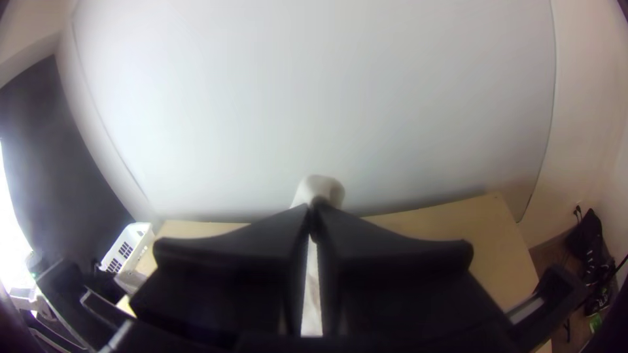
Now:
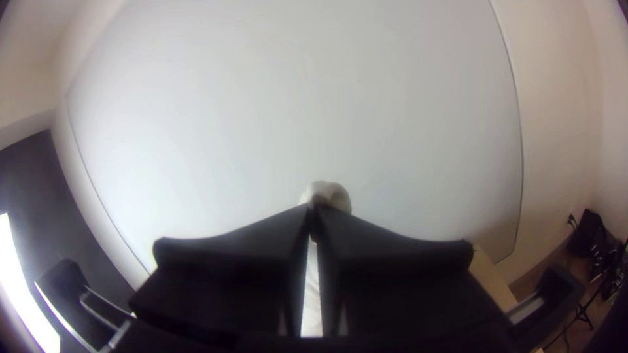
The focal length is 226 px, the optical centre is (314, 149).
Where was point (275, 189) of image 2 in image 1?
[284, 82]
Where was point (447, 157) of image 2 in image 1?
[481, 83]
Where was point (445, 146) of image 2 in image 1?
[480, 69]
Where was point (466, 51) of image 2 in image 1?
out of view
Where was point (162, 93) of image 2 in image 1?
out of view
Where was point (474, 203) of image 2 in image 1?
[499, 147]
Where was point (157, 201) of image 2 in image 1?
[153, 102]
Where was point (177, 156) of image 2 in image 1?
[180, 47]
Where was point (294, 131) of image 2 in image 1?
[315, 16]
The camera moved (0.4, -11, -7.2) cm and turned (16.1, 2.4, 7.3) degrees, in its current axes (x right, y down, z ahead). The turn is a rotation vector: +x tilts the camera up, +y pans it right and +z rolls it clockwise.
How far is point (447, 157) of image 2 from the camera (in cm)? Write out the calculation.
Same point in image 1: (481, 83)
Lens distortion: too large to triangulate
Depth ≈ 55.0 cm
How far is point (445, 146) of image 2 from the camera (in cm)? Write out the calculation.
Same point in image 1: (480, 69)
Lens distortion: too large to triangulate
Depth ≈ 54.1 cm
